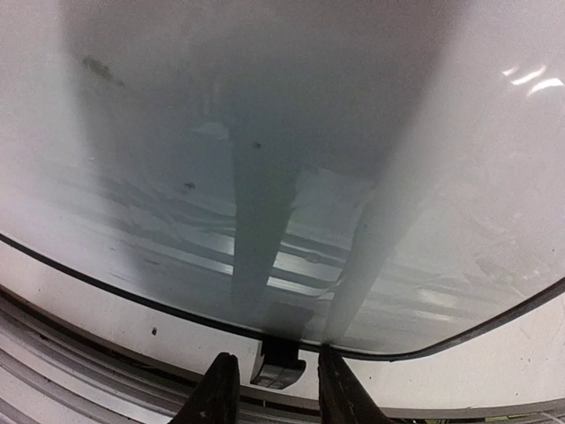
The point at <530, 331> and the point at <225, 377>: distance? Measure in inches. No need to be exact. roughly 8 inches
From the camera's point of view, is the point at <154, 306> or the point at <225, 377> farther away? the point at <154, 306>
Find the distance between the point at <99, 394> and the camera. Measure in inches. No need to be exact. roughly 4 inches
